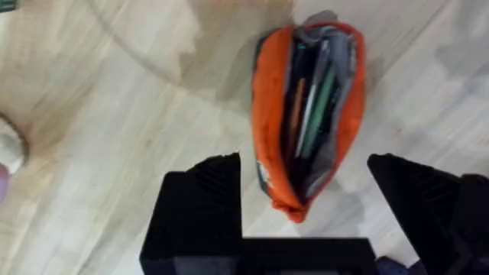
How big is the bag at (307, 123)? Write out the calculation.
Physical span ≈ 19.6 cm
Edge pixels: (305, 216), (310, 25)
Span in the image = √((310 - 305)² + (216 - 25)²) = 191 px
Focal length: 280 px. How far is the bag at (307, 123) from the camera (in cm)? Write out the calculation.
Distance = focal length · physical span / span in the image = 280 · 19.6 / 191 = 28.7 cm
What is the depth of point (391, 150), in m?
0.382
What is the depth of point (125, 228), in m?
0.414
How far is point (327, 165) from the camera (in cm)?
27.7
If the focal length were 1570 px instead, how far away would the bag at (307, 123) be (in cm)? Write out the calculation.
Distance = focal length · physical span / span in the image = 1570 · 19.6 / 191 = 161.1 cm
